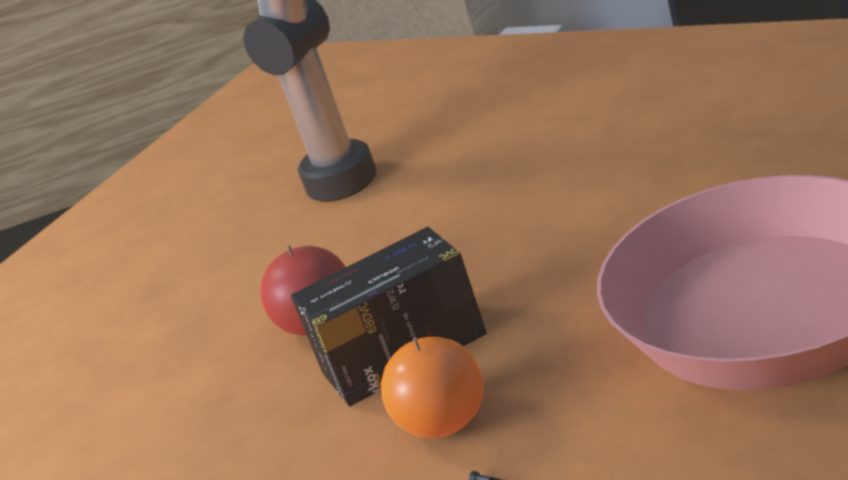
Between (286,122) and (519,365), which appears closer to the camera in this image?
(519,365)

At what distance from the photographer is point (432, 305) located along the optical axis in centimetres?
103.1

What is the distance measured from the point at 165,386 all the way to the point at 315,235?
0.782 ft

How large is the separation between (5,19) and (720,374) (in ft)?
9.177

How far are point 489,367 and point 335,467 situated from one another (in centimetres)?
14.6

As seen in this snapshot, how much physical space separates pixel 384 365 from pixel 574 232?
23.4 centimetres

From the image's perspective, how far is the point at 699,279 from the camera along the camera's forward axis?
1036mm

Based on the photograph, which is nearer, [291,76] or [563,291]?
[563,291]

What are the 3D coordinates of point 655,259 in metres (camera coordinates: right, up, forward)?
(0.186, -0.016, 1.050)

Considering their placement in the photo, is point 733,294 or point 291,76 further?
point 291,76

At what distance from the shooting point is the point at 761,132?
3.986ft

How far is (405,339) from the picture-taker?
40.63 inches

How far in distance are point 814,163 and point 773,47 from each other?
10.09 inches

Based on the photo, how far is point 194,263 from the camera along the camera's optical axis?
132.4 centimetres

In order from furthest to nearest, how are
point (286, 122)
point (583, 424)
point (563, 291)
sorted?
point (286, 122), point (563, 291), point (583, 424)

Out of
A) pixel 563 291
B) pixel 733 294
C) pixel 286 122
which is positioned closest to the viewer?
pixel 733 294

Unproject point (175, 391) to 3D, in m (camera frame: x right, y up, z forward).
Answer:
(-0.215, -0.131, 1.128)

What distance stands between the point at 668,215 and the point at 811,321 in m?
0.160

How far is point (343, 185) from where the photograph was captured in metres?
1.339

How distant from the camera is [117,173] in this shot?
1.588 m

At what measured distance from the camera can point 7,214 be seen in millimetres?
3541

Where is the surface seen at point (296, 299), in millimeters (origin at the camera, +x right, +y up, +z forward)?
(-101, -47, 1036)

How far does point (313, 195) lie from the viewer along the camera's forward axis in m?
1.355
